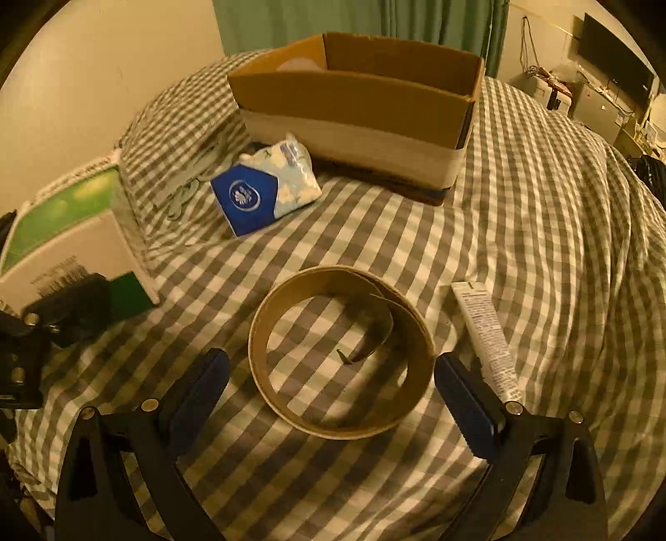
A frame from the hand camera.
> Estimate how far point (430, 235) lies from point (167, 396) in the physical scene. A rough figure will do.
18 centimeters
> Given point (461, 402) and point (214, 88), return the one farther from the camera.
point (214, 88)
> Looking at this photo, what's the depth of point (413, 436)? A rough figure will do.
11 centimeters
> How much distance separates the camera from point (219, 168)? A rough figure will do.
25 centimeters
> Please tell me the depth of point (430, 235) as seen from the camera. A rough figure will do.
17 centimeters
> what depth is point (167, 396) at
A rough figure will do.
7 centimeters
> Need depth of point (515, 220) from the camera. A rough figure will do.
19 centimeters
